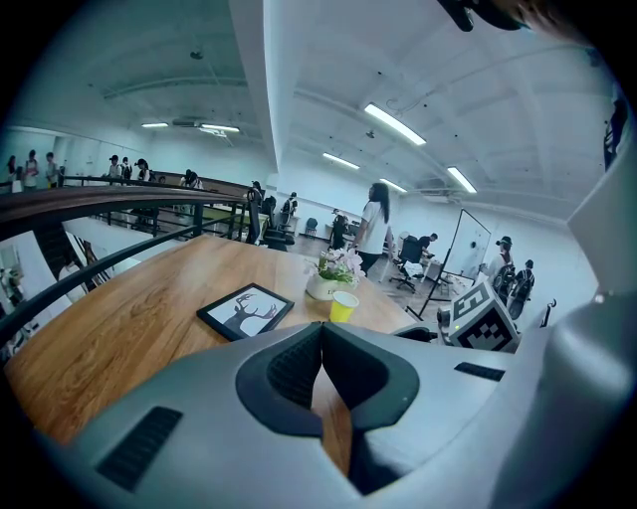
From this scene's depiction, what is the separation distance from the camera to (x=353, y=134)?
3.395 m

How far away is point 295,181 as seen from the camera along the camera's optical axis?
5229 millimetres

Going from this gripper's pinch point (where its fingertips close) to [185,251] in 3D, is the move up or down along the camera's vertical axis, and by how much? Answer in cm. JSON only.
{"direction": "up", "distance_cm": 5.8}

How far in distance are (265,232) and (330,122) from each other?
3253 millimetres

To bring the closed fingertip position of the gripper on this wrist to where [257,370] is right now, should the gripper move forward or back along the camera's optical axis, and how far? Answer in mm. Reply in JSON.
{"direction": "back", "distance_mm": 59}

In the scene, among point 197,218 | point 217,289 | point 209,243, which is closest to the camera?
point 217,289

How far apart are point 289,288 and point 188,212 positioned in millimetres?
2685

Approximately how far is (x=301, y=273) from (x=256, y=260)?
21.4cm

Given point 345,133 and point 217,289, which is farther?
point 345,133

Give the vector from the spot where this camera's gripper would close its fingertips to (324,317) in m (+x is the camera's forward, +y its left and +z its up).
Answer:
(0.308, -0.010, -0.138)

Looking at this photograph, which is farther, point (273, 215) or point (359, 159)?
point (359, 159)

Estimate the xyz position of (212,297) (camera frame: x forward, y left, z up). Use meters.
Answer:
(0.338, 0.279, -0.120)

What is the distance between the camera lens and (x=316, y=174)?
17.466ft

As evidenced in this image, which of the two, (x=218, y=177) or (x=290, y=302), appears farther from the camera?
(x=218, y=177)

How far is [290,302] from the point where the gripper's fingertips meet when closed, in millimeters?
336

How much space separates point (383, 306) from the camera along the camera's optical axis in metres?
0.576

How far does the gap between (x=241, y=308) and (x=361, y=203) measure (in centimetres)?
631.8

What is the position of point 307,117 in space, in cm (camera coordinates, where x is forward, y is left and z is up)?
(306.0, 29.9, 341.5)

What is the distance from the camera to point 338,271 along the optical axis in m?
0.475

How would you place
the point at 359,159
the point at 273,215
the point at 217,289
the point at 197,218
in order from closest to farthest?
the point at 217,289
the point at 197,218
the point at 273,215
the point at 359,159

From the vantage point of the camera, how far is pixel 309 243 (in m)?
5.129

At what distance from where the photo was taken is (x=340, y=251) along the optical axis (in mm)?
490

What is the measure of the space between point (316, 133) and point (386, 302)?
16.063ft

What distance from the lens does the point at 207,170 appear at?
163.03 inches

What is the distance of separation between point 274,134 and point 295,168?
3.061m

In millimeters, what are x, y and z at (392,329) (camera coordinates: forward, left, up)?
(429, -239, -252)

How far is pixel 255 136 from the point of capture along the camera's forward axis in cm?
403.0
